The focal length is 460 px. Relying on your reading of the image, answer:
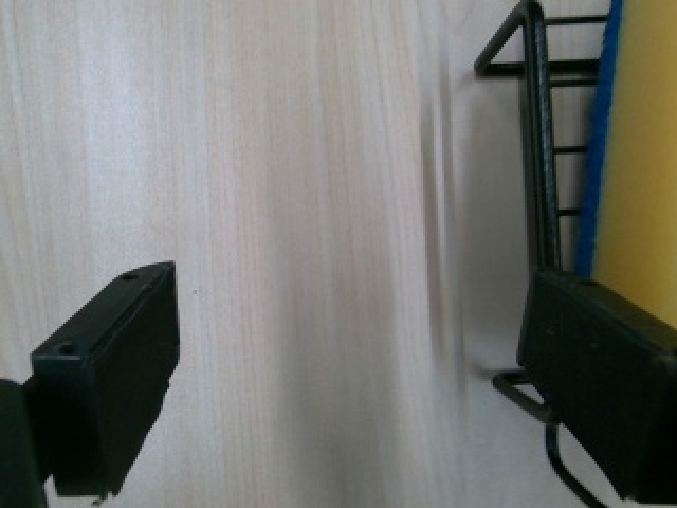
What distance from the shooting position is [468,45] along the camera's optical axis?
0.162 m

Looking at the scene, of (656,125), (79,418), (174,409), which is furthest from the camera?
(174,409)

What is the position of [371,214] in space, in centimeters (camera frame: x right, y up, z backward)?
(1.1, 1.3, -15.9)

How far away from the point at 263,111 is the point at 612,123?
10.2 cm

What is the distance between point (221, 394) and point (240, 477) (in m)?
0.029

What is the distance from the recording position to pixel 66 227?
0.149 metres

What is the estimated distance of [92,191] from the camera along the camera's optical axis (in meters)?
0.150

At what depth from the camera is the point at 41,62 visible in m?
0.149

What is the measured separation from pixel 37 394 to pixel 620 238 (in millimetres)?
121

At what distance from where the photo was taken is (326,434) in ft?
0.515

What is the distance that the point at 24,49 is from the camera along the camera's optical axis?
14.8 centimetres

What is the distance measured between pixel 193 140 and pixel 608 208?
12.4 cm

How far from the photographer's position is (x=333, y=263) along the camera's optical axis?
158 millimetres

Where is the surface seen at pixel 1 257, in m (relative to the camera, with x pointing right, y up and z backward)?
(-0.114, -0.001, -0.146)

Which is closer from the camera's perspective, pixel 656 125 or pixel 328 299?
pixel 656 125

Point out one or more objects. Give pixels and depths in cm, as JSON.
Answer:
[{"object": "basket", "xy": [540, 138], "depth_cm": 12.1}]

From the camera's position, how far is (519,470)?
0.162m

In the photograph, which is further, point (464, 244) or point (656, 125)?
point (464, 244)
